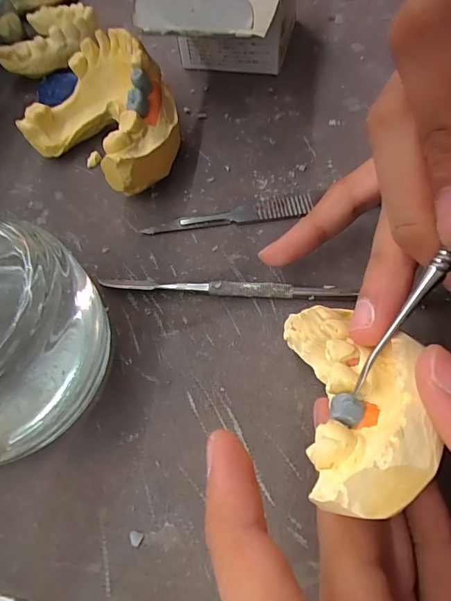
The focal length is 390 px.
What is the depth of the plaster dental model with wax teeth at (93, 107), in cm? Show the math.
Opposite edges: (69, 61), (178, 151)
Real size ≈ 6.3 cm
Size in pixels = √((178 - 69)² + (151 - 61)²) = 141 px
Depth = focal length × real size / size in pixels = 390 × 6.3 / 141 = 17.4 cm
